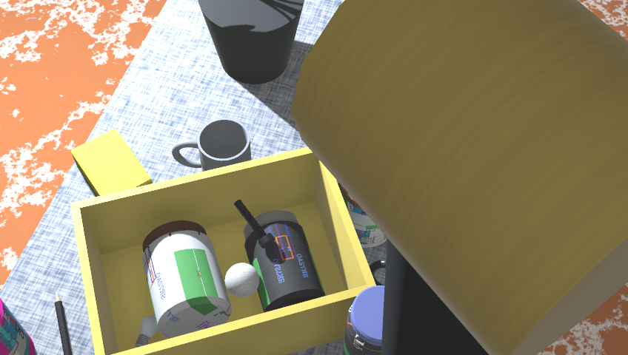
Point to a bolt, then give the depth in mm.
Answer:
[255,225], 905 mm

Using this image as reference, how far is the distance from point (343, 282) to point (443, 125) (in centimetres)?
75.7

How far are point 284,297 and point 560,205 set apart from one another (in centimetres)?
69.6

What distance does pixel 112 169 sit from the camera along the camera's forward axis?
100.5 centimetres

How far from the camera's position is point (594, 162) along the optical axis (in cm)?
20.1

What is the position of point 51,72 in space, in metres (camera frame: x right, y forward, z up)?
(-0.671, 1.990, 0.270)

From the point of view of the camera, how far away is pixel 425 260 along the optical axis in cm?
23.6

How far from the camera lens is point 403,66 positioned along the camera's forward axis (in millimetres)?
226

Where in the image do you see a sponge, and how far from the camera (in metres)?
[109,164], 1.009 metres

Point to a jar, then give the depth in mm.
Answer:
[184, 279], 862 mm

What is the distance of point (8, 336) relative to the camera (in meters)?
0.819

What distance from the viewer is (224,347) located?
0.839 m

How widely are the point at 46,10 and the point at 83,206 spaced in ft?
4.576

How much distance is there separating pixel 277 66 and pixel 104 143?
0.869 ft

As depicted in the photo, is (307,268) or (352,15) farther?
(307,268)

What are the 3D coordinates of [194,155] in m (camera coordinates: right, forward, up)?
(-0.164, 1.066, 0.030)

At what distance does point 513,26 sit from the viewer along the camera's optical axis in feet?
0.731

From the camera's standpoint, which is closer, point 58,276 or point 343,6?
point 343,6

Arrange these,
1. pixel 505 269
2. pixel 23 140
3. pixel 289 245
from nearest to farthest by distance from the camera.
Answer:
1. pixel 505 269
2. pixel 289 245
3. pixel 23 140

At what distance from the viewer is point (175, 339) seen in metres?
0.800
